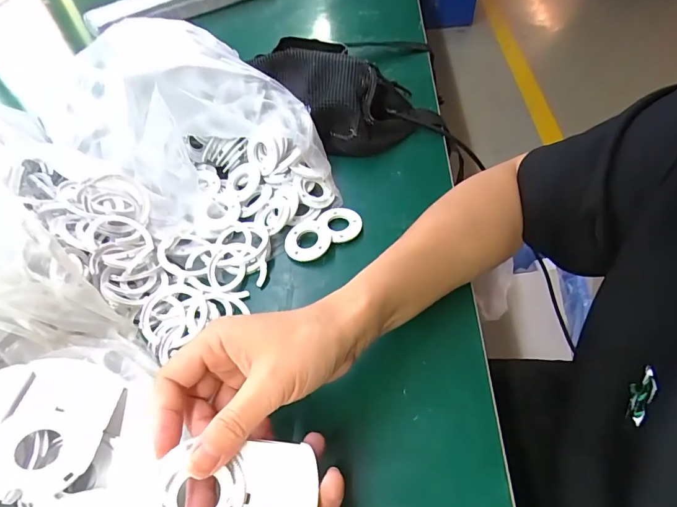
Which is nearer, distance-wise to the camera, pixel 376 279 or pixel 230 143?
pixel 376 279

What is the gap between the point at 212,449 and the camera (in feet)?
0.668

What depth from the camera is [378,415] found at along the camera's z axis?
0.930ft

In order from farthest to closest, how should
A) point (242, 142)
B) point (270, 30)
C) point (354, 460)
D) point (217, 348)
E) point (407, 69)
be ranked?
point (270, 30) > point (407, 69) > point (242, 142) > point (354, 460) > point (217, 348)

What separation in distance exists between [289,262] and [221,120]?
17.1 cm

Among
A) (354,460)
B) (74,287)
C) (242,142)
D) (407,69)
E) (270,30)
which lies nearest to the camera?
(354,460)

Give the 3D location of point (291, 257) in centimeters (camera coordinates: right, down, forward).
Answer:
(-4.5, 0.4, 38.7)

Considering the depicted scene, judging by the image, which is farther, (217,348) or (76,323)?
(76,323)

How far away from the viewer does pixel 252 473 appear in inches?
8.33

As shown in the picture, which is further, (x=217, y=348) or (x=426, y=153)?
(x=426, y=153)

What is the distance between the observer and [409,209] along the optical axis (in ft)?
1.399

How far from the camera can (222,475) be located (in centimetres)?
20.8

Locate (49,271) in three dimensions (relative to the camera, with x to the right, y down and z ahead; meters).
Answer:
(-0.200, 0.013, 0.283)

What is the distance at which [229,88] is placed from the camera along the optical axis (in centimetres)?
43.4

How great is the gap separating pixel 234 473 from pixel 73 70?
51.0cm

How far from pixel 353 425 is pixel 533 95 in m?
0.433

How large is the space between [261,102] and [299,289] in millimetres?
206

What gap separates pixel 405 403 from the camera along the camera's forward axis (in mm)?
289

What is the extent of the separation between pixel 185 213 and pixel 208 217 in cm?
2.6

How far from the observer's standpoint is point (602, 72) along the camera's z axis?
1.147 ft

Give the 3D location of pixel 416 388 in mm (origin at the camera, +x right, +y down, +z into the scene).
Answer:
(58, 100, 296)

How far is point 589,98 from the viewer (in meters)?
0.369

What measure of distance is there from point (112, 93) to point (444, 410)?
446 mm
